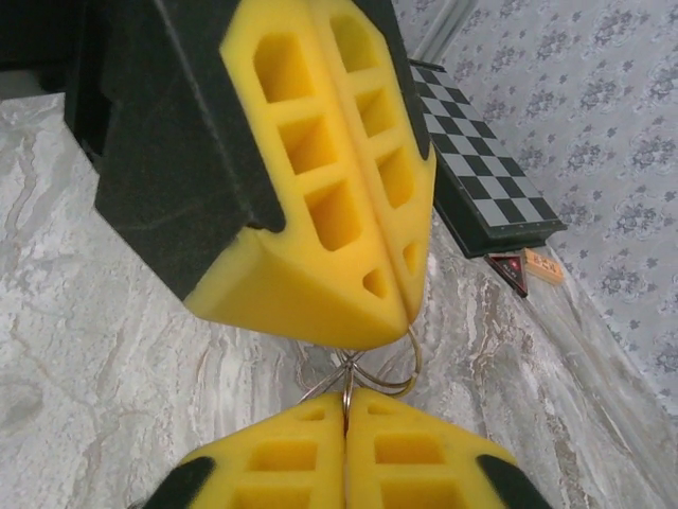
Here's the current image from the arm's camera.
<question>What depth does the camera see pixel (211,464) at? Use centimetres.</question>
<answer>Approx. 6.3 cm.</answer>
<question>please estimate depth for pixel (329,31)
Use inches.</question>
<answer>Approx. 2.7 in.</answer>
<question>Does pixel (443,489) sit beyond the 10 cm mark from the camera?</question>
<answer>No.</answer>
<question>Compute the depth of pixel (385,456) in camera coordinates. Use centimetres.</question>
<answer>Approx. 7.2 cm.</answer>
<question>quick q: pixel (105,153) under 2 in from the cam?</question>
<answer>No.</answer>
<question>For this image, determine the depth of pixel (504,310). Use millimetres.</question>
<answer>Approx. 478 mm.</answer>
